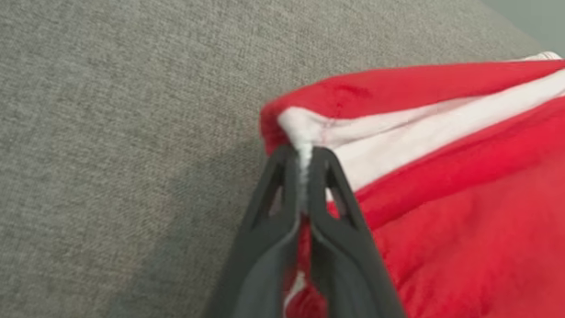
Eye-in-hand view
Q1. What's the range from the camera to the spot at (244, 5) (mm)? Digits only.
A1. 169

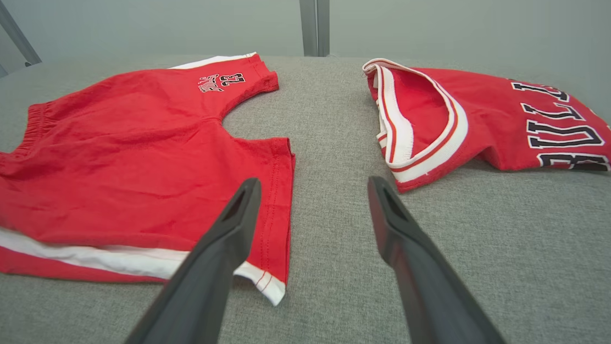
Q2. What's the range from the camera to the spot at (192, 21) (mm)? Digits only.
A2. 659

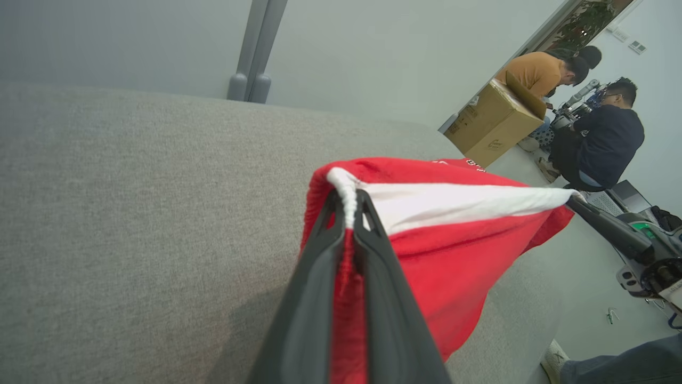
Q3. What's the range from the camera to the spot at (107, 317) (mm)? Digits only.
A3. 154

